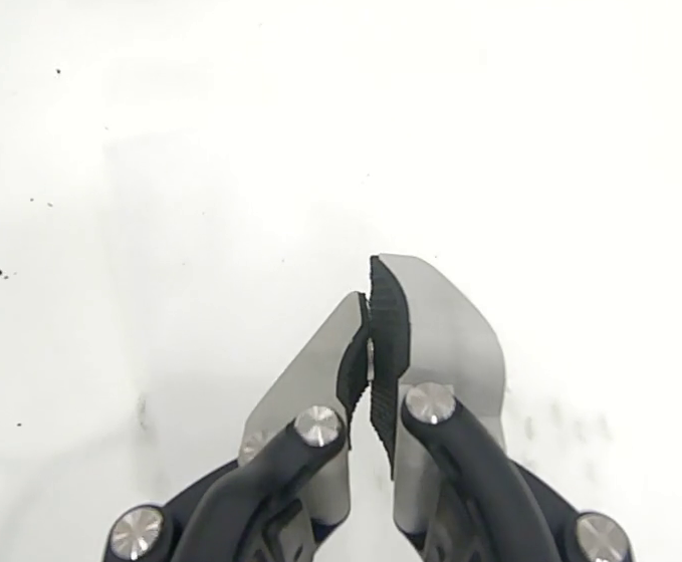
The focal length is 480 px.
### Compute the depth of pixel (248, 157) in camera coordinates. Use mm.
Roughly 184 millimetres from the viewpoint.

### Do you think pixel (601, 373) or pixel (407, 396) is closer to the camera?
Pixel (407, 396) is closer to the camera.

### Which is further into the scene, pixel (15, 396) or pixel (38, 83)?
Pixel (38, 83), it's more distant.

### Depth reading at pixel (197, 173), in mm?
Roughly 181 millimetres.

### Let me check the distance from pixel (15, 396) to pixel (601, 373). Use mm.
Best guess: 207 millimetres.

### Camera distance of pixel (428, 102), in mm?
It's about 193 millimetres away.

